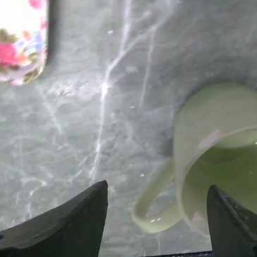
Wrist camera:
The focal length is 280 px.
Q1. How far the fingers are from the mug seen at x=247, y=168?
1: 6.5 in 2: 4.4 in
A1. 2

